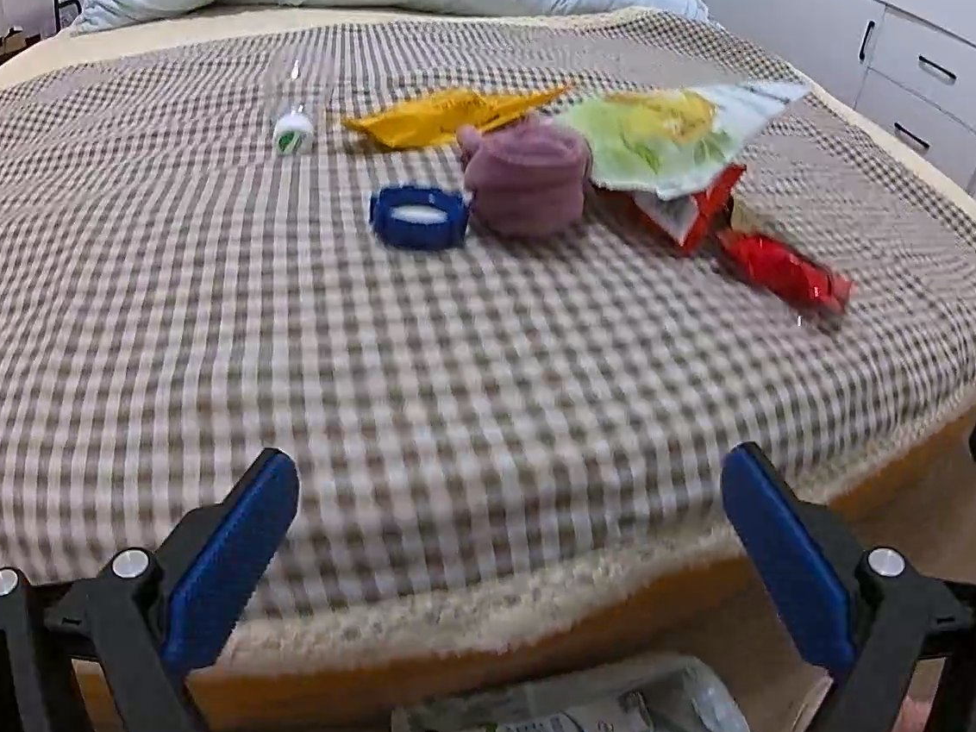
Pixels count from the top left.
1. Would the red-and-white packet at (685, 209) have to shift right in the image to move horizontally toward the white-and-green cap at (293, 127)?
no
2. Shove the white-and-green cap at (293, 127) toward the red-and-white packet at (685, 209): does it go left or right in this picture?
right
